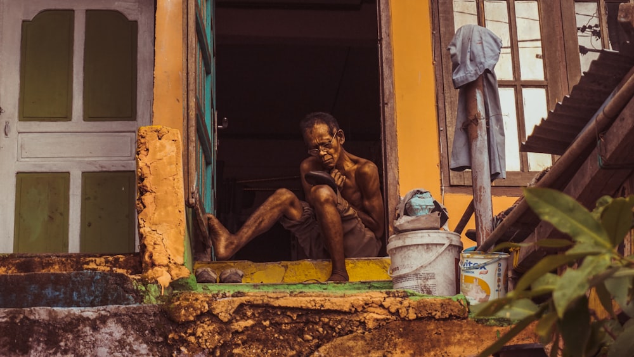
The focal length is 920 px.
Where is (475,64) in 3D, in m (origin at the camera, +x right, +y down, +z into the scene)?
(0.81, -0.58, 4.71)

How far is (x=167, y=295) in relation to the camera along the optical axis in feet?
12.6

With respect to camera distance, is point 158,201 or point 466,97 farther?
point 466,97

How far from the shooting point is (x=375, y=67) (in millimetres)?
10422

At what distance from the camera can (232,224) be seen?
1055 centimetres

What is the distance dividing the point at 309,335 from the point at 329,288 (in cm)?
70

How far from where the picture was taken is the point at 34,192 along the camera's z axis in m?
6.25

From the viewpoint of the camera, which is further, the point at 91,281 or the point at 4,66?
the point at 4,66

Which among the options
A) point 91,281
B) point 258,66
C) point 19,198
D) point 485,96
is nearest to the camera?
point 91,281

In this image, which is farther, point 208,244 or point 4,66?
point 4,66

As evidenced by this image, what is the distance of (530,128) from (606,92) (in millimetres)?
2583

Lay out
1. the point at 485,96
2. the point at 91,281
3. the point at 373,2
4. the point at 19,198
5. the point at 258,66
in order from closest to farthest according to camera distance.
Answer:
the point at 91,281 < the point at 485,96 < the point at 19,198 < the point at 373,2 < the point at 258,66

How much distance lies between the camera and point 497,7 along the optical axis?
646 centimetres

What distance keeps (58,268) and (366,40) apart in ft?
17.0

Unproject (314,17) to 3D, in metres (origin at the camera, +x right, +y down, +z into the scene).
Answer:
(-0.03, -1.54, 8.80)

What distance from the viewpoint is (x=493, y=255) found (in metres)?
4.27

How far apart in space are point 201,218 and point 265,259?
715 cm

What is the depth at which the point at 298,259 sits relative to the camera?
10273mm

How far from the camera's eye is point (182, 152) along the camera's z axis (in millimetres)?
4656

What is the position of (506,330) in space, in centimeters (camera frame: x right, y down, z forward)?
(80, 64, 389)

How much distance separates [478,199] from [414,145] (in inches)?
55.4

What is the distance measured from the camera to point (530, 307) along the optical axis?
1.55 meters

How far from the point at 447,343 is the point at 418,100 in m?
2.53
